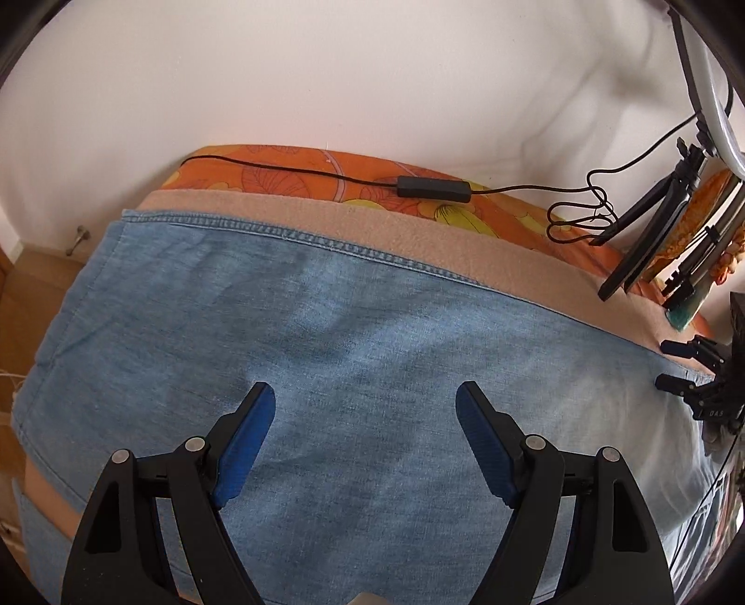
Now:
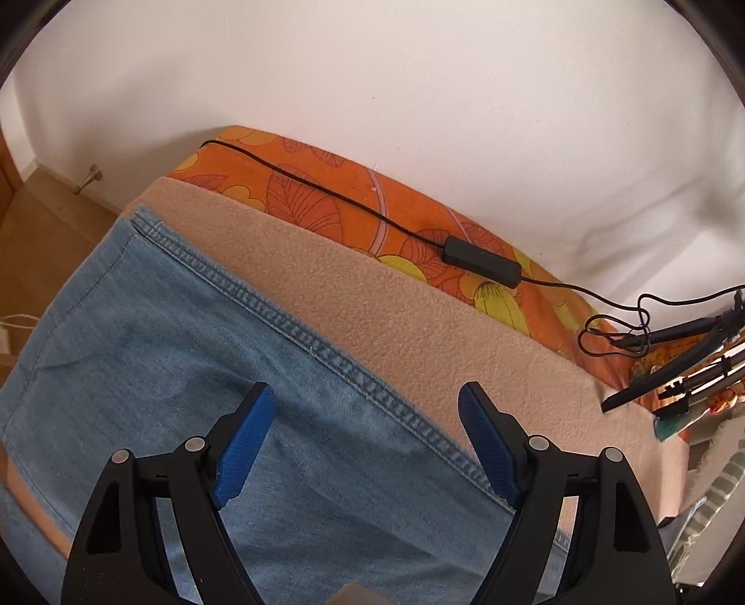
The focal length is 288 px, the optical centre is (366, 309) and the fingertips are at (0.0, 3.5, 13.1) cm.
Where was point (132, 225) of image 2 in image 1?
[124, 221]
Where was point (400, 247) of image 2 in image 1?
[359, 193]
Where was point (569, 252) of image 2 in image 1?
[515, 169]
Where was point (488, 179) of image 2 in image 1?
[419, 127]
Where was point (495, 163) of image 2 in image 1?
[419, 112]
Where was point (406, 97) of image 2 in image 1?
[333, 83]
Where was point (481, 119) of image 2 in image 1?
[396, 81]
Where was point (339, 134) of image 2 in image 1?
[290, 128]
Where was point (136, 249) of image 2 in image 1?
[131, 232]
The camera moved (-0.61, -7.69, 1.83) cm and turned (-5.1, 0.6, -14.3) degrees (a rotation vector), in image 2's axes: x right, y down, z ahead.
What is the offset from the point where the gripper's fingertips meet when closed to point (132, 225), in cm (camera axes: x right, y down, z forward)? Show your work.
Same point in image 1: (124, 221)
Lens distortion: too large to triangulate
Depth by eye ~ 14.9 cm
Right of the camera ~ -16.8 cm
Down from the camera ~ -6.0 cm
Offset = (right, down, depth) - fingertips = (-16.8, -6.0, 14.9) - (0.0, 3.5, 13.1) = (-16.8, -9.5, 1.8) cm
If I closed now, would that point be between the fingertips? no
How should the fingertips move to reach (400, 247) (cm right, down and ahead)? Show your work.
Same point in image 1: (359, 193)
Lens distortion: too large to triangulate
Depth by eye ~ 21.4 cm
Right of the camera ~ 2.5 cm
Down from the camera ~ -4.8 cm
Offset = (right, down, depth) - fingertips = (2.5, -4.8, 21.4) - (0.0, 3.5, 13.1) = (2.5, -8.3, 8.3) cm
If I closed now, would that point be between the fingertips? no
